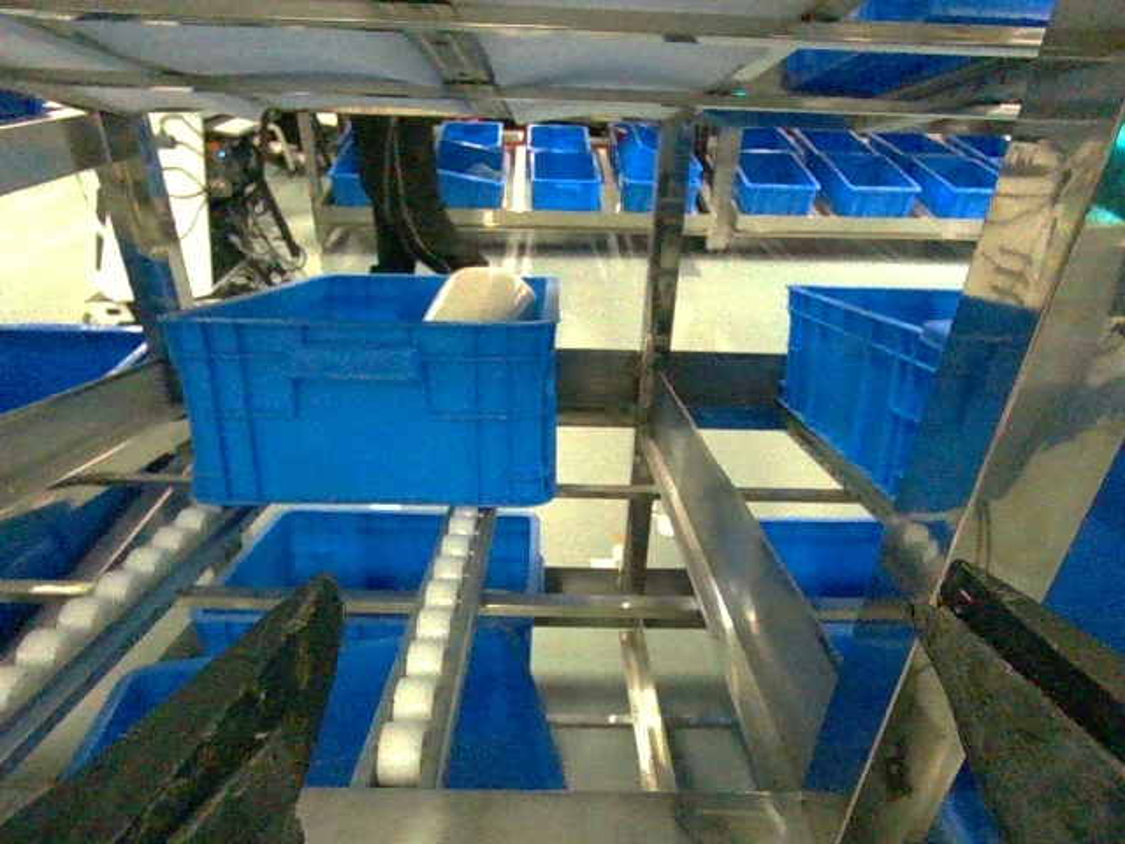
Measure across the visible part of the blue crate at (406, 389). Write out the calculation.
Actual size: about 30.9 cm
Edge pixels: (184, 388), (554, 391)
Apparent size = sqrt((554 - 184)^2 + (391 - 388)^2) = 370 px
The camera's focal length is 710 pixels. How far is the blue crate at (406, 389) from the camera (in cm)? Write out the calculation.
Depth = focal length * actual size / apparent size = 710 * 30.9 / 370 = 59.3 cm
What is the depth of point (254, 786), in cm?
7.6
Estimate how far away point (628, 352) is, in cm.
102.6
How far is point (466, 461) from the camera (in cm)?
61.3
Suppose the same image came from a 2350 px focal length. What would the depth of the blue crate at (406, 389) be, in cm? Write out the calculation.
Depth = focal length * actual size / apparent size = 2350 * 30.9 / 370 = 196.3 cm
